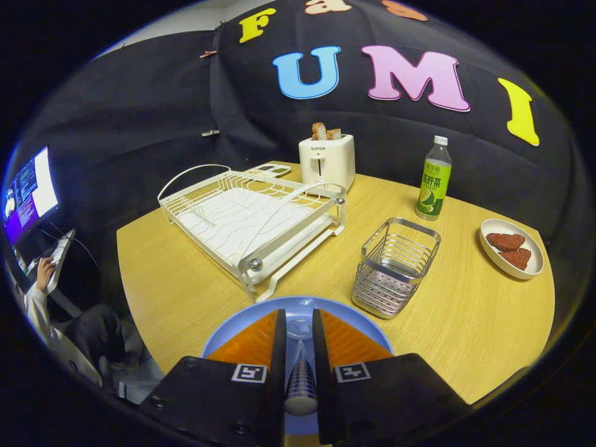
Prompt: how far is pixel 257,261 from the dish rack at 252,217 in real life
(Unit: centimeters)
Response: About 22.0 cm

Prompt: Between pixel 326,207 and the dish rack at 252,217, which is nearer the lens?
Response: Pixel 326,207

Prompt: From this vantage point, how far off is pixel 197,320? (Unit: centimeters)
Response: About 23.2 cm

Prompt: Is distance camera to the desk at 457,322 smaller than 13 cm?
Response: No

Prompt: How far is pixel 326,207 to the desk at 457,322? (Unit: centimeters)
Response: About 28.6 cm

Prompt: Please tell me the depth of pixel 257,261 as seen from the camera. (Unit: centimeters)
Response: About 23.5 cm

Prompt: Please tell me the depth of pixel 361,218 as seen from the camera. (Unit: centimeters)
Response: About 42.0 cm

